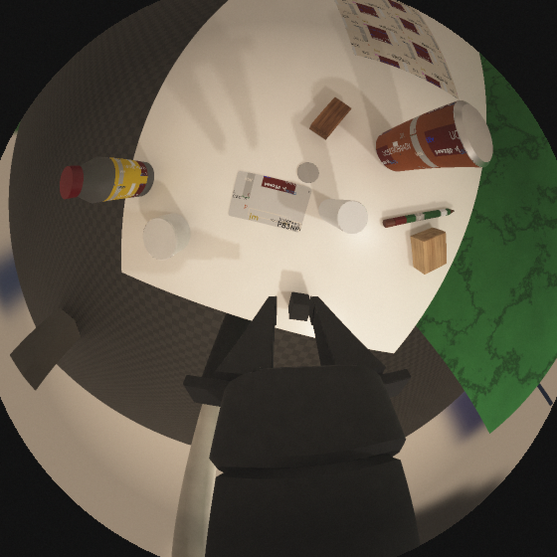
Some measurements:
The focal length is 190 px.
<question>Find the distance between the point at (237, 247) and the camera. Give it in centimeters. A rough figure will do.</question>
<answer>22 centimetres</answer>
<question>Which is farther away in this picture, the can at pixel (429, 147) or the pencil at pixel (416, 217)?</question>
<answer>the pencil</answer>
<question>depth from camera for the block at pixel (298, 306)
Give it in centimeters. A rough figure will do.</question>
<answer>22 centimetres</answer>
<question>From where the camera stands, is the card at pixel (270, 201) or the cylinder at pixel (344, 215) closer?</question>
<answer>the cylinder</answer>
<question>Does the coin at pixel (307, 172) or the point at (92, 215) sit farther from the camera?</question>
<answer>the point at (92, 215)</answer>
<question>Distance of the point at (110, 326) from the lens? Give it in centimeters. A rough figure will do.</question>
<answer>111 centimetres</answer>
